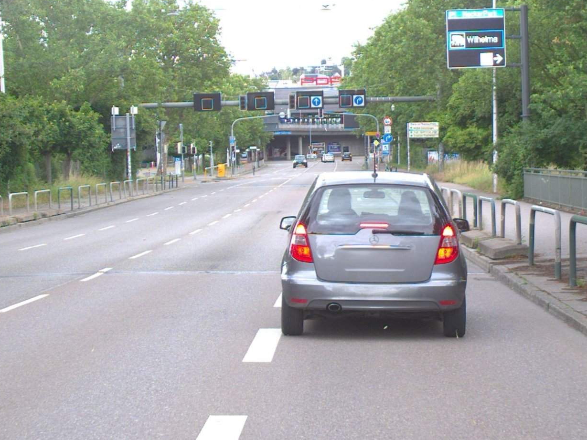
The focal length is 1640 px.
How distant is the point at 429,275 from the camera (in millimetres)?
14374

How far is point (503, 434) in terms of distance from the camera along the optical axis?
9.63 m

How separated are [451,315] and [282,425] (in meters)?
4.83

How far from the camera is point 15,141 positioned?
69.7 meters

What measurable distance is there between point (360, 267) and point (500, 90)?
59.4 meters

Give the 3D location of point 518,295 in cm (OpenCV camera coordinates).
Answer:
(287, 95, 2091)

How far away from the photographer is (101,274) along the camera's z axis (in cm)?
2529

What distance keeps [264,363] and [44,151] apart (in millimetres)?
58977

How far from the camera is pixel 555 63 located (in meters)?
69.5

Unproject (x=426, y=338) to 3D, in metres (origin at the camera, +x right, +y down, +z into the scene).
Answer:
(1.24, 1.10, 15.34)

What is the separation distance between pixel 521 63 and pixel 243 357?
180 ft

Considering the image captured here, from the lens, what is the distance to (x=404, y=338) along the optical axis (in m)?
15.3

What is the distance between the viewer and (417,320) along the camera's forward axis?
47.9 feet

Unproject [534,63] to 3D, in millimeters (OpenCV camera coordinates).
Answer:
(10449, -6730, 70950)

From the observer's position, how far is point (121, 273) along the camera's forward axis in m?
25.4

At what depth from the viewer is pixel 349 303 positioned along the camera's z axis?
14.3 metres

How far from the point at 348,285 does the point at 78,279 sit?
10.4 metres
